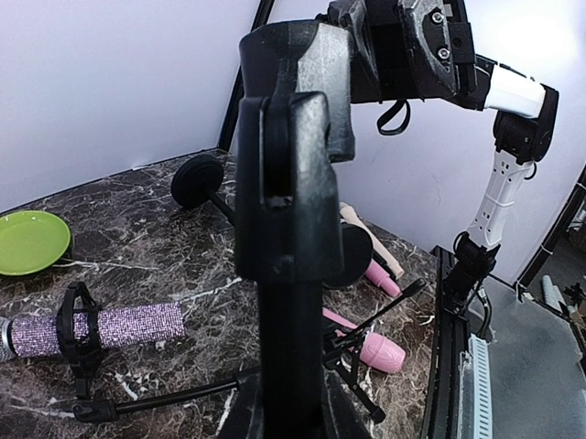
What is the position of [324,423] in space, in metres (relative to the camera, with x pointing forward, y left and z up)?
(0.065, -0.010, -0.050)

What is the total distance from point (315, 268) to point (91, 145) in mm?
649

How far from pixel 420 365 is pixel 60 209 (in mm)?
646

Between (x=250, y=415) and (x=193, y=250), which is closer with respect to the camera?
(x=250, y=415)

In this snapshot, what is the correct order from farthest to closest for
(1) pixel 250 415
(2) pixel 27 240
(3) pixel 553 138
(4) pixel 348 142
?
(3) pixel 553 138 > (2) pixel 27 240 > (4) pixel 348 142 > (1) pixel 250 415

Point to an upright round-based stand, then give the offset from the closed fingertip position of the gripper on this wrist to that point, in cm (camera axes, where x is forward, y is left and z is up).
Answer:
[293,229], offset (-2.8, 0.1, 5.2)

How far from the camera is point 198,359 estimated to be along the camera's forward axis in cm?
32.6

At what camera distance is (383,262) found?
0.59 m

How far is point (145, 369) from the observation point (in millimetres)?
290

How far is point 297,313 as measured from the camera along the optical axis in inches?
2.71

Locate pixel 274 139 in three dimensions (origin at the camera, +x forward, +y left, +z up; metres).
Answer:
(0.065, 0.002, 0.017)

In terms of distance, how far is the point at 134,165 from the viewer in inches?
27.12

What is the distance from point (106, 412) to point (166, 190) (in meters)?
0.48

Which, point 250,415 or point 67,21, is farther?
point 67,21

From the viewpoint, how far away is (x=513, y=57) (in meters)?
0.56

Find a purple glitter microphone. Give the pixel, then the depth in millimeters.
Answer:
(128, 325), 256 millimeters

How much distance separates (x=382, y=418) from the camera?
0.31 m

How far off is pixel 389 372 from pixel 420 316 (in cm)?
18.3

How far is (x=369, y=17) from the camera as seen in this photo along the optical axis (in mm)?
160
